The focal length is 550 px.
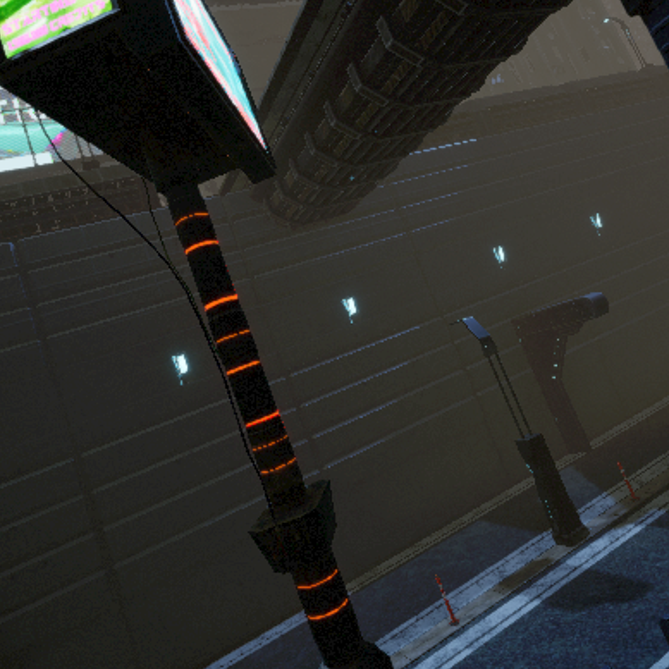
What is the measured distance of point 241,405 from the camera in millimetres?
4036

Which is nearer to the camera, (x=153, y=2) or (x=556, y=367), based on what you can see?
(x=153, y=2)

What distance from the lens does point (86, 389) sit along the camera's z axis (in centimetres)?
1465

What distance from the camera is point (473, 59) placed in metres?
9.82

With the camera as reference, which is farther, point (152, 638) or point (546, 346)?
point (546, 346)

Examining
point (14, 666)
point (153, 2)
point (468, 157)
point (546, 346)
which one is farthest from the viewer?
point (468, 157)

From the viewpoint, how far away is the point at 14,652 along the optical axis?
1308 centimetres

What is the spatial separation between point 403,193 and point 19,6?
17.3 metres

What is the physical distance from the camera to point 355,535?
16.8m

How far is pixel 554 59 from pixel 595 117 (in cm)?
1852

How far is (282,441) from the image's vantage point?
4.03m

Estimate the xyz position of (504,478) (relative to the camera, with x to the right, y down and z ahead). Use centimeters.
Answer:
(554, 458, 1903)

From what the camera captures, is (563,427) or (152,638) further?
(563,427)

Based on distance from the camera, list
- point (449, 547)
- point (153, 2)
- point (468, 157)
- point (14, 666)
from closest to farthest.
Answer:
point (153, 2)
point (14, 666)
point (449, 547)
point (468, 157)

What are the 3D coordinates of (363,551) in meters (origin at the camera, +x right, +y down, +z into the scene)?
(0.80, 6.10, 16.78)

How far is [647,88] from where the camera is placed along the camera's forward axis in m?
26.6

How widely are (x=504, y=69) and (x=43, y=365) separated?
35289mm

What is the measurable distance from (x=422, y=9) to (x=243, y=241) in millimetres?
9558

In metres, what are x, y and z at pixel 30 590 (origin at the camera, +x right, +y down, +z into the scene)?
(-7.12, 5.87, 13.34)

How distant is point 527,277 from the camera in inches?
829

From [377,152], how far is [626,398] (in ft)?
48.8

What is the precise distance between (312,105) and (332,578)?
422 inches

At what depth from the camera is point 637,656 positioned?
9385 millimetres
